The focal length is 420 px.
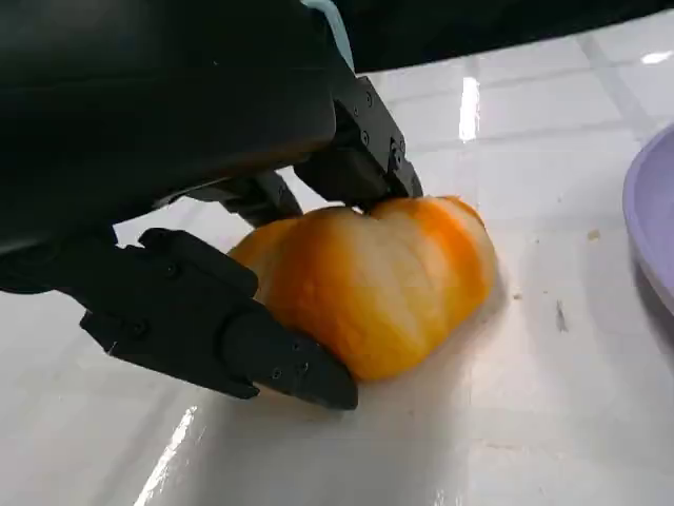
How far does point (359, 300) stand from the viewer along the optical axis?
11.9 centimetres

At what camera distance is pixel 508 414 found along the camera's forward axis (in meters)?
0.123

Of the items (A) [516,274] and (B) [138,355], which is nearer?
(B) [138,355]

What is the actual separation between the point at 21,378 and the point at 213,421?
117 millimetres

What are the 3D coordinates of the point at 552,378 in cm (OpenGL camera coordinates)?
(6.5, -3.9, -12.8)

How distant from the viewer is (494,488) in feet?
0.357

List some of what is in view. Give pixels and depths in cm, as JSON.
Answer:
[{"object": "bread", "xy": [374, 279], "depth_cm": 12.2}]

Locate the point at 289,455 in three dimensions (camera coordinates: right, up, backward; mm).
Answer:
(-17, -64, -131)

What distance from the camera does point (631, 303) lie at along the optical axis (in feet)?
0.463

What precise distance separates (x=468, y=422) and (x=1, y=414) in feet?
0.647

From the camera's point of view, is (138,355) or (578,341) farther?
(578,341)

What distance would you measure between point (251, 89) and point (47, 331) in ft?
0.714

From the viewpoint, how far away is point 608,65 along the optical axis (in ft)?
0.983

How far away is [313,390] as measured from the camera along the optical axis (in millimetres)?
109

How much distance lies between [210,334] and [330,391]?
4.3cm

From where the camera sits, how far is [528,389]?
127 millimetres

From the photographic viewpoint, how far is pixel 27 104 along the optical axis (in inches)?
2.02

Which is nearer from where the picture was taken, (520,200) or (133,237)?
(520,200)
